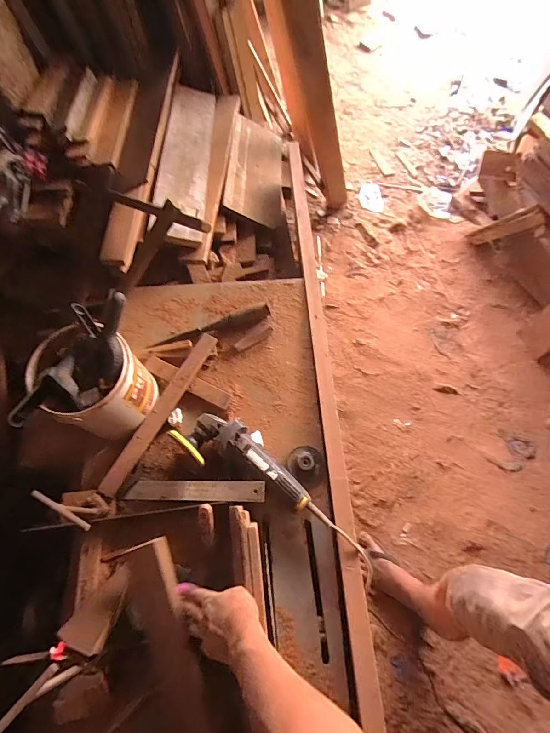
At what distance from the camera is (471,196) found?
1942 mm

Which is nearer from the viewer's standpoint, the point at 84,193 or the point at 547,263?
the point at 84,193

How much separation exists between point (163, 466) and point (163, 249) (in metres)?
0.559

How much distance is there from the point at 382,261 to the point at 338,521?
1.415 metres

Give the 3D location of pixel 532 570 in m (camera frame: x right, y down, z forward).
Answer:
(0.840, 0.666, 1.182)

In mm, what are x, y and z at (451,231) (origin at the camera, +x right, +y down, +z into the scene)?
(923, -704, 1894)

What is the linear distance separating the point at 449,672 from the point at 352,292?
1.386 meters

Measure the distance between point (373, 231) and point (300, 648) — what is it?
1.763 meters

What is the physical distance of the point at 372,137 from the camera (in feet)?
7.420

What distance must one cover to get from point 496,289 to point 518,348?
321 mm

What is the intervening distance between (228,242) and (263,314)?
0.345 meters

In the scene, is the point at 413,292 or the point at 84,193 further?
the point at 413,292

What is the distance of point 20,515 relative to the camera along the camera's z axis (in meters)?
1.000

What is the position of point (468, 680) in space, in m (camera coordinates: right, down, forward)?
(0.562, 0.912, 1.050)

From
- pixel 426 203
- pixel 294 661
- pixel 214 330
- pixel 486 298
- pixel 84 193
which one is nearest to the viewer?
pixel 294 661

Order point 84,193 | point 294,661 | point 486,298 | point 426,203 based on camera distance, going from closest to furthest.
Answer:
1. point 294,661
2. point 84,193
3. point 486,298
4. point 426,203

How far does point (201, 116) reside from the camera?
4.078 feet

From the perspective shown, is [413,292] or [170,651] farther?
[413,292]

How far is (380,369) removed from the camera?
1.486 metres

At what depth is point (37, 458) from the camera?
34.18 inches

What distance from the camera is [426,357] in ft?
5.074

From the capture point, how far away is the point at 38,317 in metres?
0.990

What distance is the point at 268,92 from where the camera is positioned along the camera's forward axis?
1978 mm
